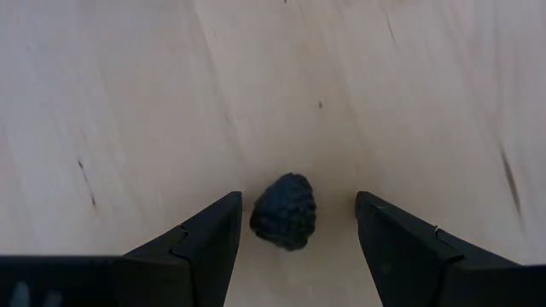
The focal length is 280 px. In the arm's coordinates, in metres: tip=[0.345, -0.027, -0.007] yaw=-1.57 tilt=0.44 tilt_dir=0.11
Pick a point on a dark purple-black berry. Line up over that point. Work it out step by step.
Dark purple-black berry: at (284, 214)
Where the gripper would land: (301, 204)
Gap right in the picture: about -0.006 m
Gap up in the picture: about -0.003 m
Picture right, in the arm's axes = (cos(yaw), sin(yaw)) = (cos(-1.57), sin(-1.57)) = (0.001, -1.000)
Picture up, in the arm's axes = (-sin(yaw), cos(yaw)) = (1.000, 0.001)
Move = gap right * picture right + gap up * picture up = -0.006 * (0.001, -1.000) + (-0.003) * (1.000, 0.001) = (-0.003, 0.006) m
Target = tip + move = (0.345, -0.027) + (-0.003, 0.006) = (0.342, -0.021) m
Length of the move = sqrt((-0.003)^2 + 0.006^2) = 0.007 m
Lined up before moving (within 0.02 m)? 0.007 < 0.02, so yes
